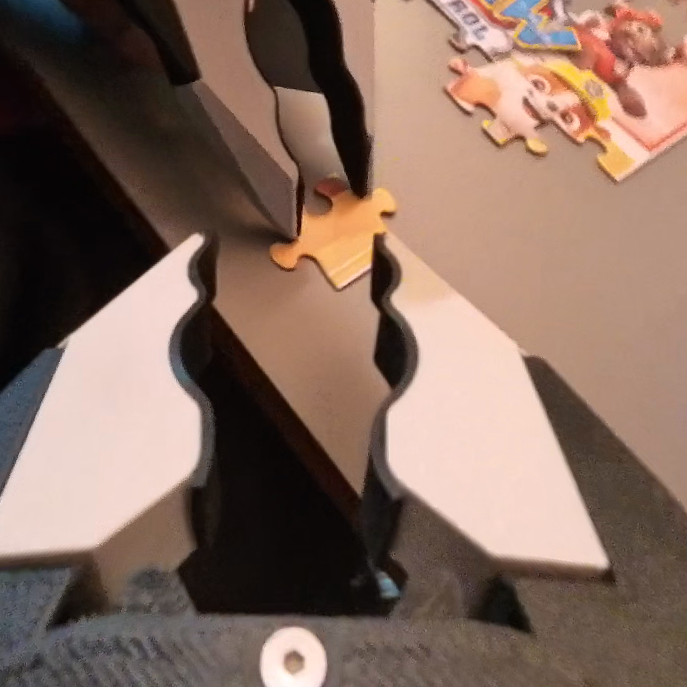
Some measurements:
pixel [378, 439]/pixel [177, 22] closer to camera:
Pixel [378, 439]
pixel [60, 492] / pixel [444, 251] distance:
7 in
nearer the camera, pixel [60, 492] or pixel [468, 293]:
Pixel [60, 492]
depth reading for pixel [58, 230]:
8 in
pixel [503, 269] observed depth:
8 in
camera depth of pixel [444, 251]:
8 in
